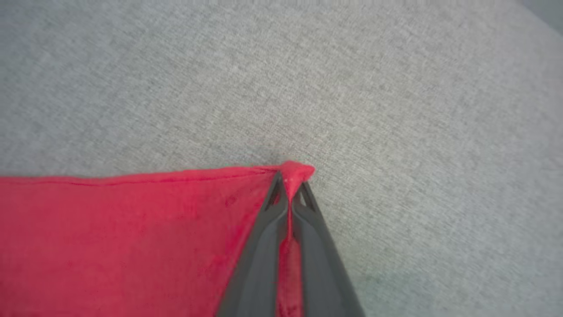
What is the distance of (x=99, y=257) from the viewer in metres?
0.092

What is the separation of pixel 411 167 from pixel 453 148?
0.093ft

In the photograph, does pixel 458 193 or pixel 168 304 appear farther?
pixel 458 193

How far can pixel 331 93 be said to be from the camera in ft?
0.369

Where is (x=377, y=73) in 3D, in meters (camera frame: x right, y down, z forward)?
(0.053, -0.046, 0.116)

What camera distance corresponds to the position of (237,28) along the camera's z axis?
0.112 m

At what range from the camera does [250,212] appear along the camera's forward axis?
0.098 m

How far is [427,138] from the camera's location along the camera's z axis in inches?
4.52

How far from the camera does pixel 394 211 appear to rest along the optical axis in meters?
0.109

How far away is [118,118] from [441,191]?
0.169 m

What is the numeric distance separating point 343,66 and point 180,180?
0.331 feet

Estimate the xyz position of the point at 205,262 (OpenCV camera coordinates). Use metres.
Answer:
(-0.033, 0.046, 0.095)

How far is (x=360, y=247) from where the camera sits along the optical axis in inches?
4.18

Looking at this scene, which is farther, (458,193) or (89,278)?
(458,193)

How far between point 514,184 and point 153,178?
7.64 inches

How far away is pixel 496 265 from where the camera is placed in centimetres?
11.1

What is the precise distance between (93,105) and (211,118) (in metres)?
0.058

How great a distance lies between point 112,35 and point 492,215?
224mm

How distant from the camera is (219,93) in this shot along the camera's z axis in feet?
0.353

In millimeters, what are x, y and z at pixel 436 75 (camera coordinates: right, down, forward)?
(90, -47, 120)
